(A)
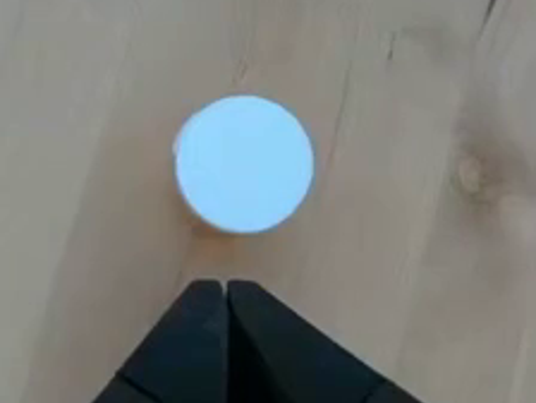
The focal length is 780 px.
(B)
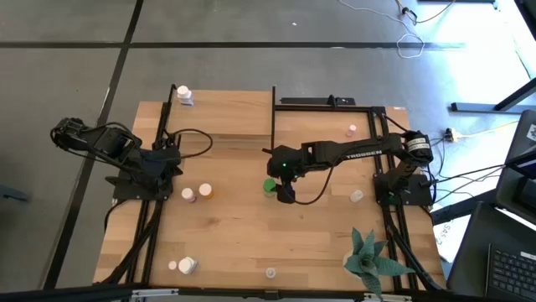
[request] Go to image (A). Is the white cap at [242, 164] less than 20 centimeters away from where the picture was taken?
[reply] No
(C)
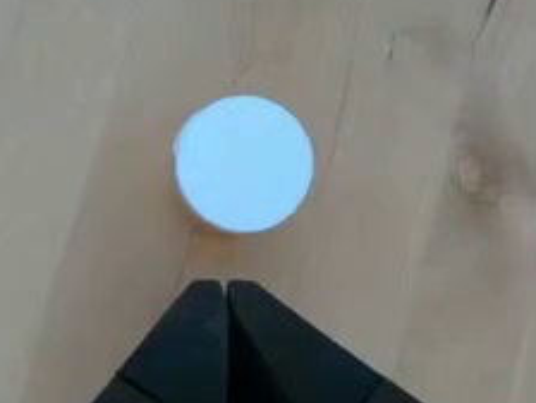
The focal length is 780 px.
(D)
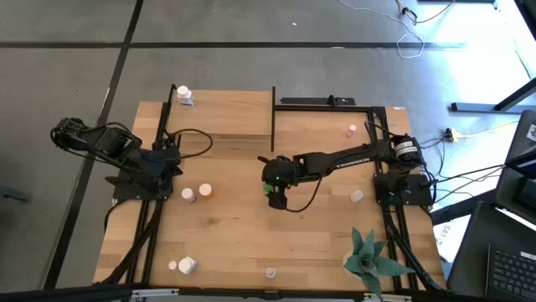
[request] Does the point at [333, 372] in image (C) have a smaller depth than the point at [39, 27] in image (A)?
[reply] Yes
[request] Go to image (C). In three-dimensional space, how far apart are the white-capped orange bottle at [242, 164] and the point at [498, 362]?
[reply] 15.0 centimeters
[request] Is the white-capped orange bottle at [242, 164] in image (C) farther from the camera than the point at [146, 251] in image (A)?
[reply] No
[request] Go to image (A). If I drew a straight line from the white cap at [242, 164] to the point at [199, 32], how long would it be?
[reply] 9.5 centimeters
